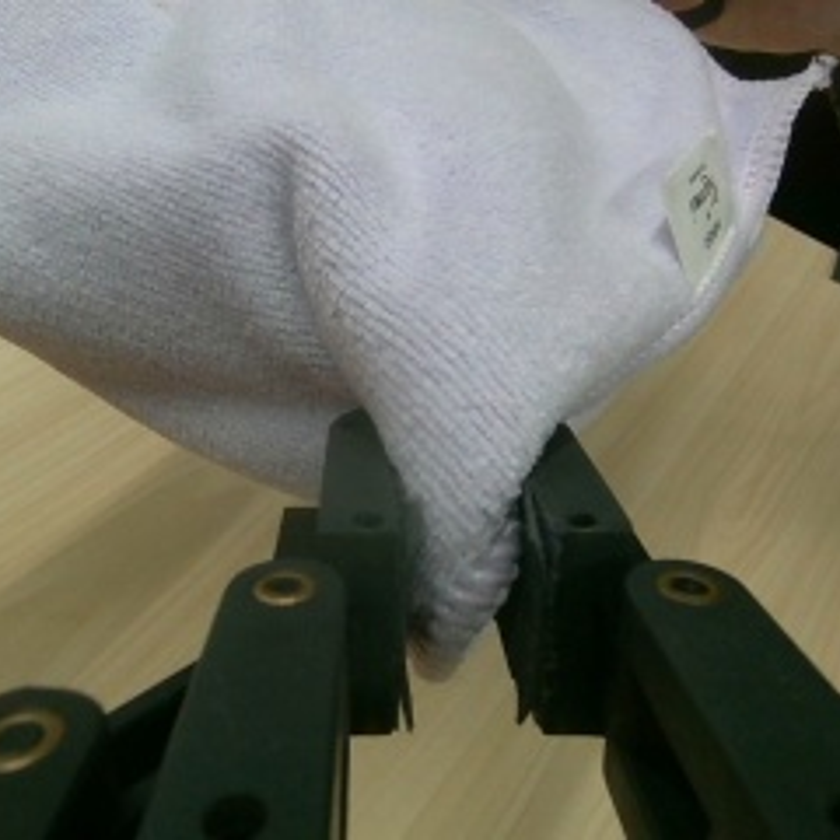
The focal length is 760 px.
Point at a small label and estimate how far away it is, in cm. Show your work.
Location: (701, 197)
Opposite edges: (694, 153), (706, 286)
Span in pixels = √((706 - 694)² + (286 - 153)²) = 134 px
Physical span ≈ 2.2 cm
Distance = focal length · physical span / span in pixels = 760 · 2.2 / 134 = 12.5 cm
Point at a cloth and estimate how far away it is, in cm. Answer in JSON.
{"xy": [208, 229], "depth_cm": 9.6}
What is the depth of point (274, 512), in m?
0.317
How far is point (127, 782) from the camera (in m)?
0.062
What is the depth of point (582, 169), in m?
0.114
